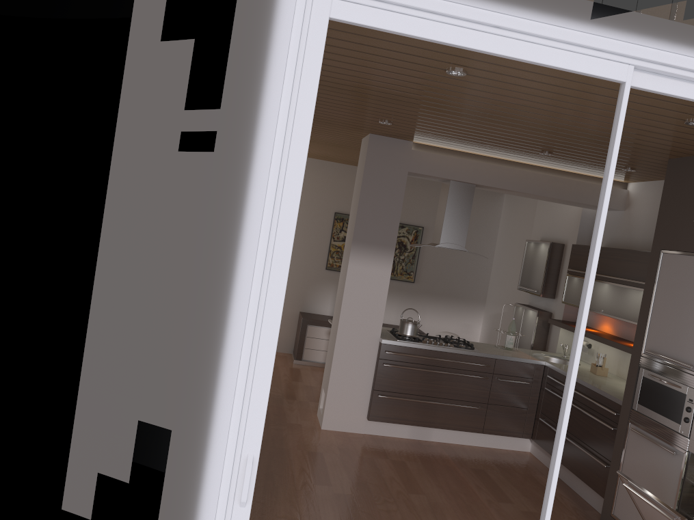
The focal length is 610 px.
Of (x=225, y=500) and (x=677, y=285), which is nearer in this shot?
(x=225, y=500)

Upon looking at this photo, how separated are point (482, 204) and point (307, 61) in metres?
7.05

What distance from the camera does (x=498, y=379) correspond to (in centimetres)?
561

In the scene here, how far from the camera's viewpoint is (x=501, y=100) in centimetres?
346

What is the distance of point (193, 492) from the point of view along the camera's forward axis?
75.3 inches

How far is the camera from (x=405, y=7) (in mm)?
1918

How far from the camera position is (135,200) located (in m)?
1.82

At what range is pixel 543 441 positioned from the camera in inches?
217

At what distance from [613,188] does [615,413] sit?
7.42 ft

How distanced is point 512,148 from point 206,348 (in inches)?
148

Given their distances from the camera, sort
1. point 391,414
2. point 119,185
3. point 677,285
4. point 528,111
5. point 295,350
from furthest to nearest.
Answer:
point 295,350, point 391,414, point 677,285, point 528,111, point 119,185

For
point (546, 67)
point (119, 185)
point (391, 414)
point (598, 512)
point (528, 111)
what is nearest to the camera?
point (119, 185)

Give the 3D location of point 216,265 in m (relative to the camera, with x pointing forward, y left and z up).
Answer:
(1.87, 0.40, -0.02)

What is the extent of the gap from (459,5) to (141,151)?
109 cm

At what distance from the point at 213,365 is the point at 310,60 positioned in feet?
3.28

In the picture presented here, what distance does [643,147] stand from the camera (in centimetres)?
411

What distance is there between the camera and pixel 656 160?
4.46 metres

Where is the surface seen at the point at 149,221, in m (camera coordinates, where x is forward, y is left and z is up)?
(1.83, 0.60, 0.12)

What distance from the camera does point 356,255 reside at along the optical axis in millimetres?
5437

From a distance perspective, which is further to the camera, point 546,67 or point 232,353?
point 546,67

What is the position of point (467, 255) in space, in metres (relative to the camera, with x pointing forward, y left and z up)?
(8.66, -1.72, 0.06)

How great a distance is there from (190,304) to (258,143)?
0.54m
